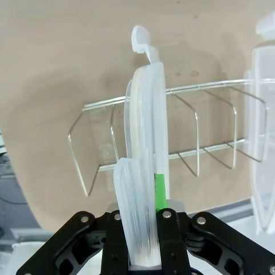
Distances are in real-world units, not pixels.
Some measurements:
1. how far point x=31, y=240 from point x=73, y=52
About 66.3 inches
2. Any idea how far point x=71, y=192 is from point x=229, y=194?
About 10.3 inches
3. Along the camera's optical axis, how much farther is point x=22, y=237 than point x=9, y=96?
About 45.7 inches
